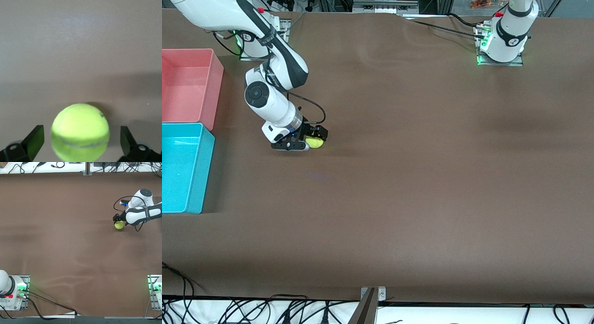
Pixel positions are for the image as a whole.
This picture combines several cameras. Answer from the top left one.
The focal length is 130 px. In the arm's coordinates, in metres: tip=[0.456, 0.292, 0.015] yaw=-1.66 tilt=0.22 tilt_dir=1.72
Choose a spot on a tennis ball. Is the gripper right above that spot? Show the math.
Tennis ball: pixel (80, 132)
Spot straight below the gripper: (83, 129)
Error right in the picture: about 0.005 m (measured parallel to the ground, though from here the point appears left of the landing spot)
Error up in the picture: about 0.012 m (measured parallel to the ground, though from here the point appears below the landing spot)
Picture right, in the arm's axes = (cos(yaw), sin(yaw)) = (cos(-1.66), sin(-1.66)) = (-0.089, -0.996)
Picture up, in the arm's axes = (-sin(yaw), cos(yaw)) = (0.996, -0.089)
Move = error right * picture right + error up * picture up = 0.005 * (-0.089, -0.996) + 0.012 * (0.996, -0.089) = (0.012, -0.006) m
Target = tip + move = (0.456, 0.292) + (0.012, -0.006) = (0.468, 0.286) m
Length of the move = sqrt(0.012^2 + (-0.006)^2) = 0.013 m
Lined up (within 0.02 m)? 0.013 < 0.02, so yes
